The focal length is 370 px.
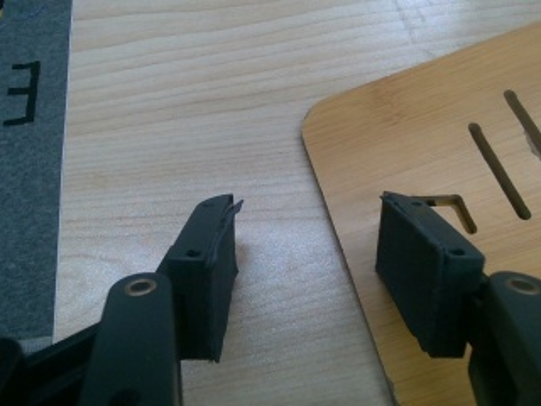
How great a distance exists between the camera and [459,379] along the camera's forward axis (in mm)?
96

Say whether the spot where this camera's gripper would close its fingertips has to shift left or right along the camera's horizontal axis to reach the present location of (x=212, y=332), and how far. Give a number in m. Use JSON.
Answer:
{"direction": "left", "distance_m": 0.021}

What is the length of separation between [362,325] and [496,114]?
81mm

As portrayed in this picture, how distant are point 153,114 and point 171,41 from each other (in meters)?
0.039

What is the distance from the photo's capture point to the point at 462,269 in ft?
0.212

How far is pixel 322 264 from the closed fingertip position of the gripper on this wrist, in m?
0.014

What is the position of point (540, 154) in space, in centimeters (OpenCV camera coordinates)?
(8.2, -1.5, 11.1)

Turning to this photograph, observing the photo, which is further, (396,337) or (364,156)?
(364,156)

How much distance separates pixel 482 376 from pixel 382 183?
0.221ft

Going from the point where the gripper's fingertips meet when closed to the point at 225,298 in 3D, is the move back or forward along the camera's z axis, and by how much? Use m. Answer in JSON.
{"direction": "back", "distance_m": 0.031}

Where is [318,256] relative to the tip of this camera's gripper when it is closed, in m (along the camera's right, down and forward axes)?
(0.006, 0.010, 0.004)

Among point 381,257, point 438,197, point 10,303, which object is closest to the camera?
point 381,257

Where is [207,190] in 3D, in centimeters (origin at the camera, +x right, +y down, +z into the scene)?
(-2.2, -0.4, 12.8)

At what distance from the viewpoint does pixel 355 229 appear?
118 mm

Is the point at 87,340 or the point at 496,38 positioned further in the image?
the point at 496,38

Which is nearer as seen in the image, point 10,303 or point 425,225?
point 425,225

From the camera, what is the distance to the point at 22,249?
29.82 inches

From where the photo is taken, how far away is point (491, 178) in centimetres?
11.3

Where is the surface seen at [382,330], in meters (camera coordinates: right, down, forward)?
(0.032, 0.037, 0.105)

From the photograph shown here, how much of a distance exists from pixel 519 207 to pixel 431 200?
24mm

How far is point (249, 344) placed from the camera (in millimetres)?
107

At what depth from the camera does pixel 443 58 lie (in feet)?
0.426

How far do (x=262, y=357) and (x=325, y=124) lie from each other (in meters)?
0.081

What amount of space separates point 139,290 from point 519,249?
10.2 cm

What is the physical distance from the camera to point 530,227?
105 millimetres

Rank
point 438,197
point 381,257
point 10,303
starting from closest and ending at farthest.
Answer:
1. point 381,257
2. point 438,197
3. point 10,303

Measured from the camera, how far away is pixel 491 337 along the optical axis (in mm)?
61
